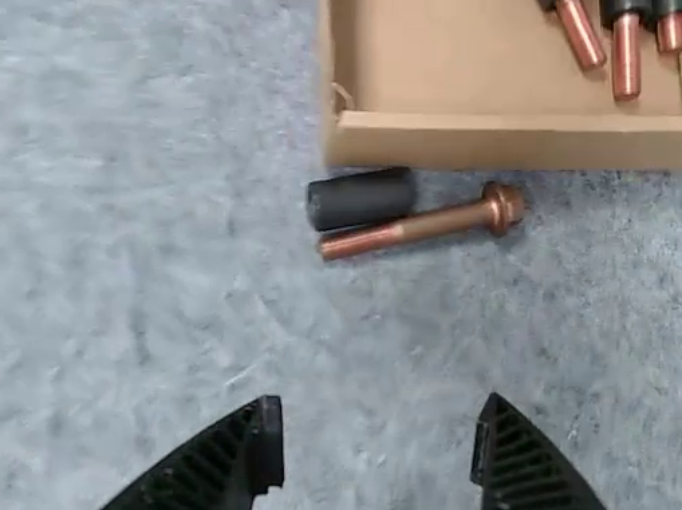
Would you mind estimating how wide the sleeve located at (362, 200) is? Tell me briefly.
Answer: The sleeve located at (362, 200) has a width of 1.9 cm.
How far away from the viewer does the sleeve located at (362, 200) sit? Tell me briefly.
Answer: The distance between the lens and the sleeve located at (362, 200) is 21.9 cm.
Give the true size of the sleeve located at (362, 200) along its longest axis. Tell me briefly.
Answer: From one end to the other, the sleeve located at (362, 200) is roughly 4.1 cm.
